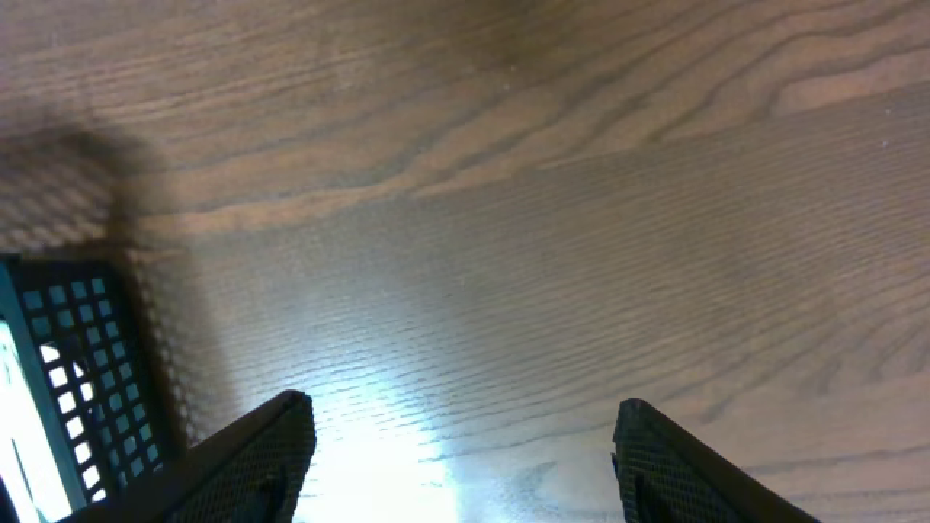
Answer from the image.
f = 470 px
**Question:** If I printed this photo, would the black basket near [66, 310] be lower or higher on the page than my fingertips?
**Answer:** higher

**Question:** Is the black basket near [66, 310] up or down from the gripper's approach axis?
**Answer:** down

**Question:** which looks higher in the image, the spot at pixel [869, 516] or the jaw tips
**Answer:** the jaw tips

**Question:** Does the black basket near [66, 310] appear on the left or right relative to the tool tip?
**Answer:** left

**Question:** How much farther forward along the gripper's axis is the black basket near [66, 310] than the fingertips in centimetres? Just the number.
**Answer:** 12.1

